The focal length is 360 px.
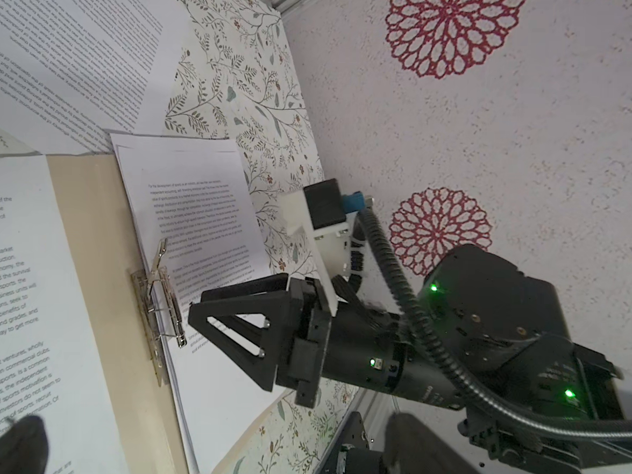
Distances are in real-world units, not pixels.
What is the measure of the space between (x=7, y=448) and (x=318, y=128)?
0.81m

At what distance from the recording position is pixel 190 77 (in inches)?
17.16

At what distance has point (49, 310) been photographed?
0.745 ft

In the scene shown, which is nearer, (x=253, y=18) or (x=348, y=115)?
(x=253, y=18)

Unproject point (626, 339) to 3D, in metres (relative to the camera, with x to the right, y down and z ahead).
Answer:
(0.472, 0.150, 0.722)

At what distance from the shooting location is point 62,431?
222 millimetres

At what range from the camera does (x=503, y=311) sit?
232 millimetres

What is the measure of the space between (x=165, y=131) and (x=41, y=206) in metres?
0.17

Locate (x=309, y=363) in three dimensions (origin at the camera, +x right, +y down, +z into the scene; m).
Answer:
(-0.008, 0.079, 0.250)

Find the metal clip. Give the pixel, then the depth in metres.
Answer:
[152,298], 0.309 metres

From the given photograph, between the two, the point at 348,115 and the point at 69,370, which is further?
the point at 348,115

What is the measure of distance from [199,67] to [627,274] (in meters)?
0.72

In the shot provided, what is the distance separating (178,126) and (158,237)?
13.9 centimetres

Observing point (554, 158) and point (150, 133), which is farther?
point (554, 158)

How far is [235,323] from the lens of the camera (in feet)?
1.03

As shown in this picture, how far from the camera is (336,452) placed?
56.1cm

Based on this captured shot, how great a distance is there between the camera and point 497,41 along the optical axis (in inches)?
27.48

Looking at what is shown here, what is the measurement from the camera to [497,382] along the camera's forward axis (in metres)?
0.26
